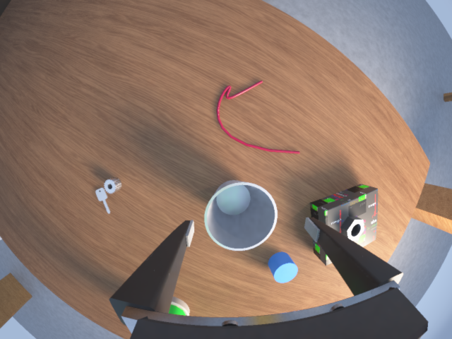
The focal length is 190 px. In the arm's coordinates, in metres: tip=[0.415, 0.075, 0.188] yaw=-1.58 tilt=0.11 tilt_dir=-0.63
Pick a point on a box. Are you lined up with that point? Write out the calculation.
Box: at (344, 207)
Going straight down, the gripper lands at: (230, 183)
Offset right in the image ≈ 0.195 m
Offset up in the image ≈ -0.044 m
Image right, in the arm's axes = (cos(yaw), sin(yaw)) = (cos(-1.58), sin(-1.58)) = (-0.009, -1.000)
Image up, in the arm's axes = (-sin(yaw), cos(yaw)) = (1.000, -0.009)
Move = offset right * image right + offset up * image up = 0.195 * (-0.009, -1.000) + (-0.044) * (1.000, -0.009) = (-0.046, -0.195) m
Goal = tip + move = (0.415, 0.075) + (-0.046, -0.195) = (0.369, -0.120) m
Distance to move = sqrt((-0.046)^2 + (-0.195)^2) = 0.200 m
Lined up (within 0.02 m)? 0.200 >= 0.02, so no
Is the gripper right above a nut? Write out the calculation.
Nut: at (355, 230)
Going straight down, the gripper lands at: (230, 183)
Offset right in the image ≈ 0.227 m
Offset up in the image ≈ -0.088 m
Image right, in the arm's axes = (cos(yaw), sin(yaw)) = (cos(-1.58), sin(-1.58)) = (-0.009, -1.000)
Image up, in the arm's axes = (-sin(yaw), cos(yaw)) = (1.000, -0.009)
Move = offset right * image right + offset up * image up = 0.227 * (-0.009, -1.000) + (-0.088) * (1.000, -0.009) = (-0.090, -0.226) m
Goal = tip + move = (0.415, 0.075) + (-0.090, -0.226) = (0.325, -0.151) m
Distance to move = sqrt((-0.090)^2 + (-0.226)^2) = 0.243 m
Lined up (within 0.02 m)? 0.243 >= 0.02, so no
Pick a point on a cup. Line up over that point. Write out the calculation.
Cup: at (240, 215)
Going straight down, the gripper lands at: (230, 183)
Offset right in the image ≈ 0.020 m
Offset up in the image ≈ -0.059 m
Image right, in the arm's axes = (cos(yaw), sin(yaw)) = (cos(-1.58), sin(-1.58)) = (-0.009, -1.000)
Image up, in the arm's axes = (-sin(yaw), cos(yaw)) = (1.000, -0.009)
Move = offset right * image right + offset up * image up = 0.020 * (-0.009, -1.000) + (-0.059) * (1.000, -0.009) = (-0.059, -0.019) m
Goal = tip + move = (0.415, 0.075) + (-0.059, -0.019) = (0.356, 0.056) m
Distance to move = sqrt((-0.059)^2 + (-0.019)^2) = 0.062 m
Lined up before moving (within 0.02 m)? 0.062 >= 0.02, so no
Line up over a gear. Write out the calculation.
Gear: at (115, 184)
Going straight down, the gripper lands at: (230, 183)
Offset right in the image ≈ -0.189 m
Offset up in the image ≈ -0.005 m
Image right, in the arm's axes = (cos(yaw), sin(yaw)) = (cos(-1.58), sin(-1.58)) = (-0.009, -1.000)
Image up, in the arm's axes = (-sin(yaw), cos(yaw)) = (1.000, -0.009)
Move = offset right * image right + offset up * image up = -0.189 * (-0.009, -1.000) + (-0.005) * (1.000, -0.009) = (-0.003, 0.189) m
Goal = tip + move = (0.415, 0.075) + (-0.003, 0.189) = (0.412, 0.264) m
Distance to move = sqrt((-0.003)^2 + 0.189^2) = 0.189 m
Lined up before moving (within 0.02 m)? 0.189 >= 0.02, so no
